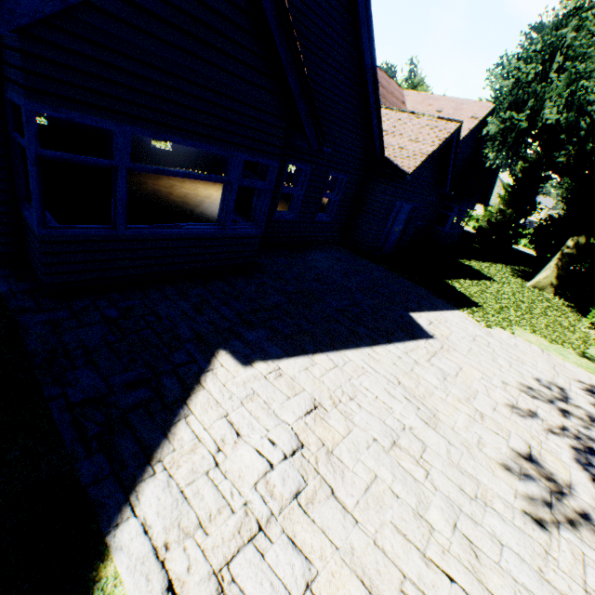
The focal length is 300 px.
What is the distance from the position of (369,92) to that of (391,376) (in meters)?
7.92

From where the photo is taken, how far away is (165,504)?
8.46 ft

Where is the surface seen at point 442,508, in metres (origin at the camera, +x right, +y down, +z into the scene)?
(1.60, 2.33, 3.29)

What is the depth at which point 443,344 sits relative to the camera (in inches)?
270

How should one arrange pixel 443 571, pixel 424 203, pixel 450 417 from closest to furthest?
pixel 443 571, pixel 450 417, pixel 424 203

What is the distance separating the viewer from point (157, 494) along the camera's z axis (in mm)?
2631

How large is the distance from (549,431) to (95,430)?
6.73 meters

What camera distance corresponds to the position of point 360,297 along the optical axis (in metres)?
7.88

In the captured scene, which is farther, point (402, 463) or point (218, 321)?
point (218, 321)

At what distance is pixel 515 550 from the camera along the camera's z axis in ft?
10.2

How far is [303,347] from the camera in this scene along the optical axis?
205 inches

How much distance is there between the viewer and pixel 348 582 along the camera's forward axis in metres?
2.46

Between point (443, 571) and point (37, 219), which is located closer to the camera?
point (443, 571)

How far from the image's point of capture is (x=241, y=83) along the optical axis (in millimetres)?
4980

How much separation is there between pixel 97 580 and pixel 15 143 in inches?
211

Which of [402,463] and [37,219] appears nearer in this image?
[402,463]

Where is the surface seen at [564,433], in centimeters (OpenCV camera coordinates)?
(463, 236, 515)

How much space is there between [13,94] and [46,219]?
1.48 m

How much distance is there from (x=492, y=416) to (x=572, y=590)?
7.70 ft

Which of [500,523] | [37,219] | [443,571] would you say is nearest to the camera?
[443,571]

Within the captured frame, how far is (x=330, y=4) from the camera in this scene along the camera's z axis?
22.0 feet

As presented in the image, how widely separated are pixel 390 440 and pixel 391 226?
33.3 feet

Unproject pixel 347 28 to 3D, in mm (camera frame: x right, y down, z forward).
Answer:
(1228, -6644, 7344)
